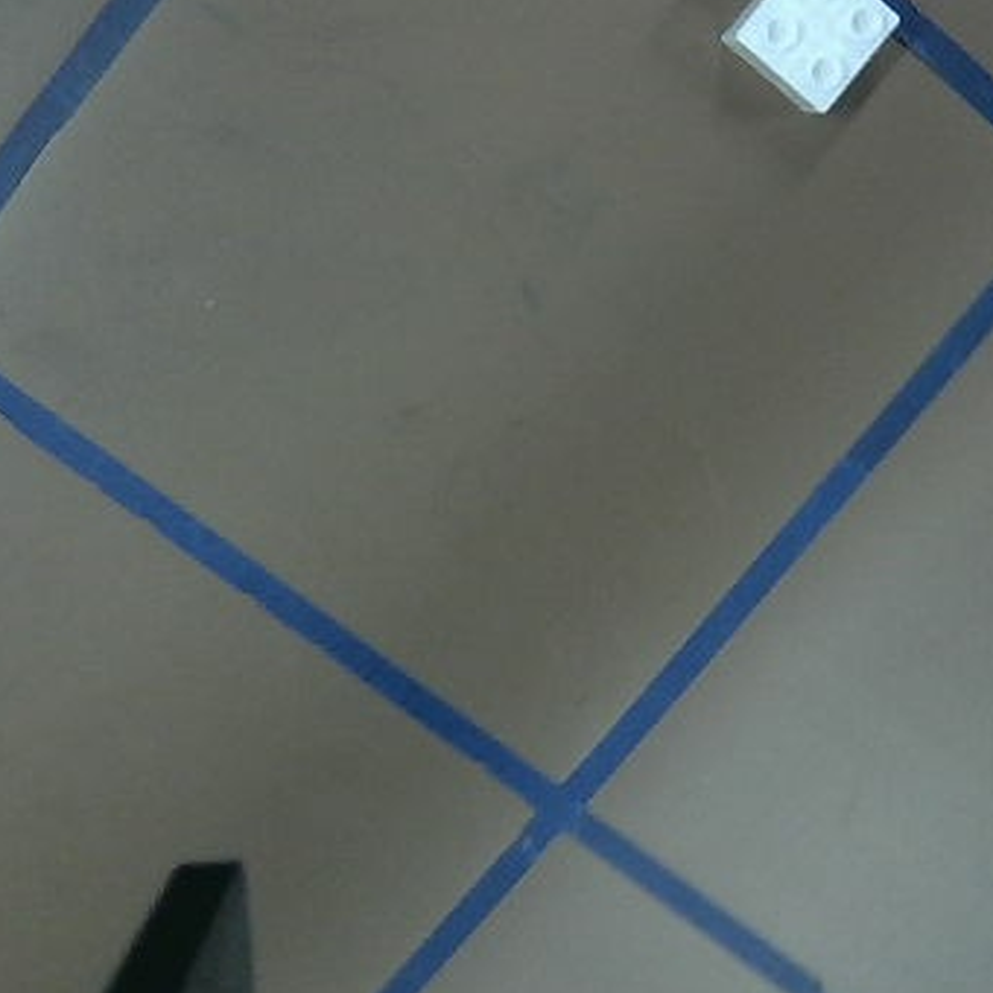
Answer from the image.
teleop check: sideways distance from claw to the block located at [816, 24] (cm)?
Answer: 5.7 centimetres to the right.
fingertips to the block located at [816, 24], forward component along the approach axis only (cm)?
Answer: Around 21.2 centimetres.
